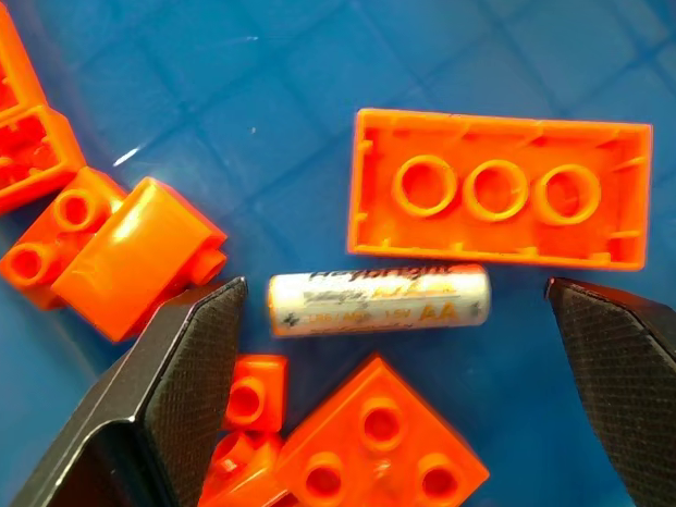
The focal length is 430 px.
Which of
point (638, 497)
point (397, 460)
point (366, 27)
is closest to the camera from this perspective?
point (638, 497)

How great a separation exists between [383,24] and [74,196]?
88mm

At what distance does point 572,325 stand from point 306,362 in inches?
2.37

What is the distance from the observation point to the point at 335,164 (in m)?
0.110

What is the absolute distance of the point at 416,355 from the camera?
10.6cm

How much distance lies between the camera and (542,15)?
0.366 ft

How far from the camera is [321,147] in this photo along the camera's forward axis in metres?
0.111

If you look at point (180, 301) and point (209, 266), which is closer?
point (180, 301)

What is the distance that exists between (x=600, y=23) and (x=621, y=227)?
0.186 ft

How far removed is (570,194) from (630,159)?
0.014 meters

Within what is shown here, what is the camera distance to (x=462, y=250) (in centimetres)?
9.4

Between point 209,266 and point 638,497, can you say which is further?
point 209,266

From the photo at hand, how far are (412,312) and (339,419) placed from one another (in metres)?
0.027

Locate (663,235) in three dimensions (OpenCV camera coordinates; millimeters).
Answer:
(81, -4, 106)

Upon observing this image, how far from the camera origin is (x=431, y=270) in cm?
9.5

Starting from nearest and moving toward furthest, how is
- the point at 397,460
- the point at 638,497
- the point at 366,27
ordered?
the point at 638,497 < the point at 397,460 < the point at 366,27

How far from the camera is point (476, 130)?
95mm

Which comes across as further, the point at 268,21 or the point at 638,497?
the point at 268,21

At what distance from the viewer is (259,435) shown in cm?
9.9

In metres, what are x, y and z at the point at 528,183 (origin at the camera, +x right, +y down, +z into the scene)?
(0.042, -0.016, 0.095)

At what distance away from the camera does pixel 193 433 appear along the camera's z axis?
68mm

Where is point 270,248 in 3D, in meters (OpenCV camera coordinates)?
(-0.017, -0.001, 0.109)

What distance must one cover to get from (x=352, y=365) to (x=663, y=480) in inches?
2.44
